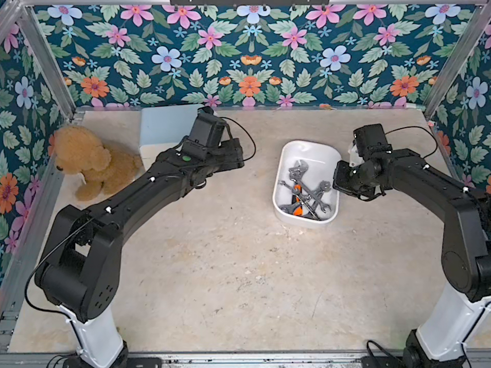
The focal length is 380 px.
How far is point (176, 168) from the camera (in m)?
0.640
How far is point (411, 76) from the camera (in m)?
1.180
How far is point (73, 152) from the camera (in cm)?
89.3
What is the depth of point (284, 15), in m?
1.016
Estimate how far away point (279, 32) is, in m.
1.056
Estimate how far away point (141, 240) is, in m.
0.943
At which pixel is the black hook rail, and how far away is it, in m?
(204, 0), 0.948 m
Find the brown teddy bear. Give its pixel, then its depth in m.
(74, 149), 0.897 m
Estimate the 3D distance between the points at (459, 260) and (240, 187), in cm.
60.4
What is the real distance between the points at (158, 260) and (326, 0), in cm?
76.1
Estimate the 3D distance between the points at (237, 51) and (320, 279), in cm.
65.8
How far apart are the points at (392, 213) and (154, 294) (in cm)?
63.4
